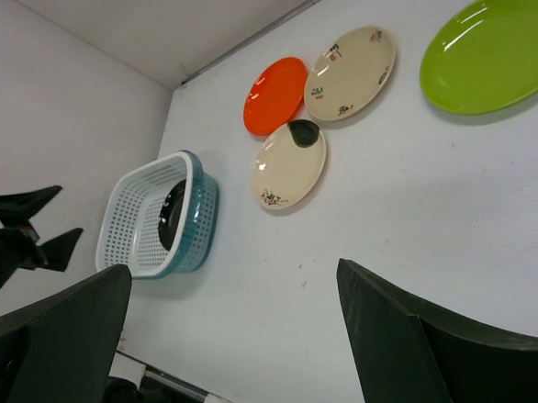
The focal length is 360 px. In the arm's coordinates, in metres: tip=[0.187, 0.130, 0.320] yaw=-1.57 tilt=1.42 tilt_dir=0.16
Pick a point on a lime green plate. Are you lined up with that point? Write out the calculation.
Lime green plate: at (483, 56)
Spot straight below the gripper: (474, 346)
Offset right in the image ≈ 0.096 m
Offset up in the image ≈ 0.296 m
Image right, in the arm's axes = (cos(yaw), sin(yaw)) = (cos(-1.57), sin(-1.57)) = (0.001, -1.000)
Image up, in the arm's axes = (-sin(yaw), cos(yaw)) = (1.000, 0.001)
Move = offset right * image right + offset up * image up = 0.096 * (0.001, -1.000) + 0.296 * (1.000, 0.001) = (0.296, -0.096) m
Goal = tip + move = (0.187, 0.130) + (0.296, -0.096) = (0.483, 0.034) m
Distance to move = sqrt(0.296^2 + (-0.096)^2) = 0.311 m
Lined up (within 0.02 m)? 0.311 >= 0.02, so no
